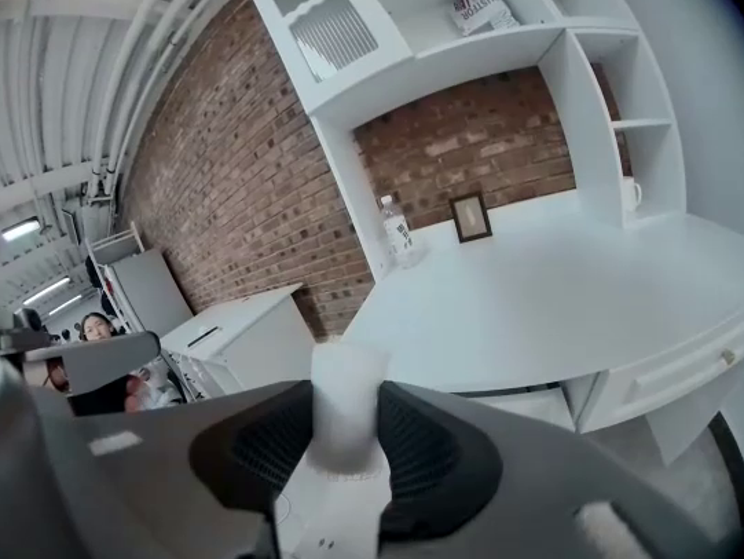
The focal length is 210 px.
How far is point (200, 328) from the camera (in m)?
0.967
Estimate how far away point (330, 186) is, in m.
0.840
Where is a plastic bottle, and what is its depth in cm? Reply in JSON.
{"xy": [403, 251], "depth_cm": 59.4}
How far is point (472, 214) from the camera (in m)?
0.601
